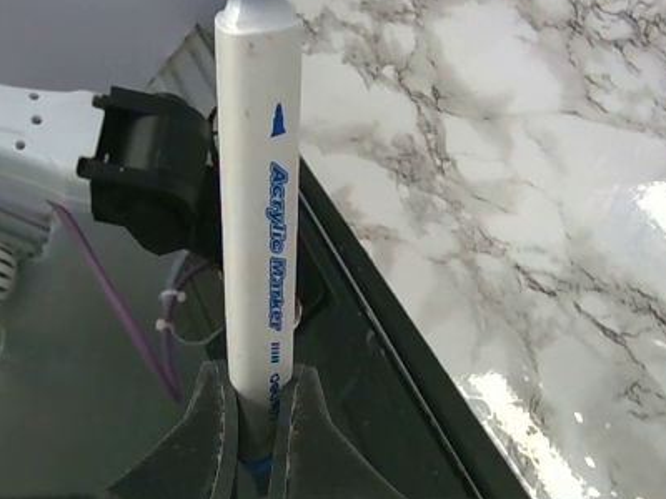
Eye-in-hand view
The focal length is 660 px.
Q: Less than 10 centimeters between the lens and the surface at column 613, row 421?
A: No.
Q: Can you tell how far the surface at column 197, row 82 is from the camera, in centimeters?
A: Around 65 centimeters.
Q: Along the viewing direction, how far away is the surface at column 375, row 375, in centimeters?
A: Around 40 centimeters.
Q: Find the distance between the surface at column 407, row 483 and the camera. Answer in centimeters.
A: Around 35 centimeters.
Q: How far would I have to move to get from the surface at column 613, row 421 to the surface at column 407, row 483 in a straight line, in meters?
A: Around 0.11 meters.
